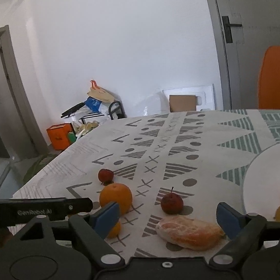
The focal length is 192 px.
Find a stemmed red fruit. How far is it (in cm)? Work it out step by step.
Pixel: (171, 203)
Edges: (164, 195), (181, 212)
Span in pixels = sqrt((181 - 164)^2 + (212 - 195)^2) = 24 px
Real span ≈ 2.6 cm
Distance = focal length * real span / span in pixels = 192 * 2.6 / 24 = 20.8 cm
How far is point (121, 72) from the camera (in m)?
1.662
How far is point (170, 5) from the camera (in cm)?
119.3
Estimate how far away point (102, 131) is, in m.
0.486
